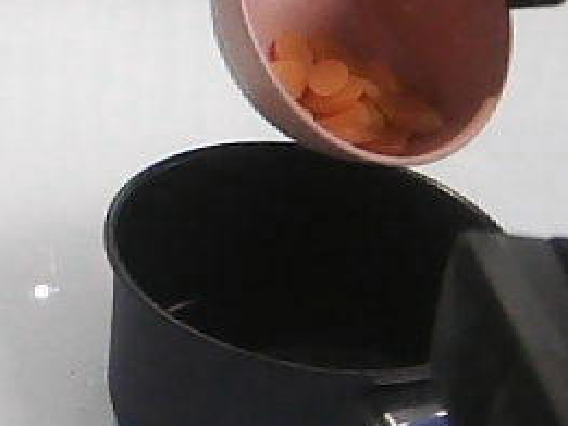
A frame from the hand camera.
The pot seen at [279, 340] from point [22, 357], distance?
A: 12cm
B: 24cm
A
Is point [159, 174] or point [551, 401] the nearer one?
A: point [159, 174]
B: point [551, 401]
B
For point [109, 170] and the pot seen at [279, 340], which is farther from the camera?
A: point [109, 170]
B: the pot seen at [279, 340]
A
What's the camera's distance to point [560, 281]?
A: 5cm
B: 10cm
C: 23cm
B
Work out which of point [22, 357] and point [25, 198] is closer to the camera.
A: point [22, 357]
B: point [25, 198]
A
